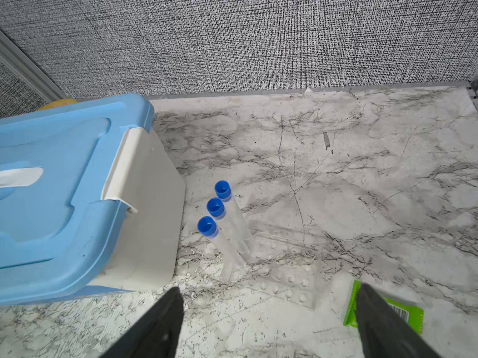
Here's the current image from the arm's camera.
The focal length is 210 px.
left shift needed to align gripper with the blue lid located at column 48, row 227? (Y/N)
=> Y
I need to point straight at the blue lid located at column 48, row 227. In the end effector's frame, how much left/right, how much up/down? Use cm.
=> left by 20.9 centimeters, down by 4.3 centimeters
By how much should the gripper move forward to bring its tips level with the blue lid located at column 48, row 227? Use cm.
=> 10.3 centimeters
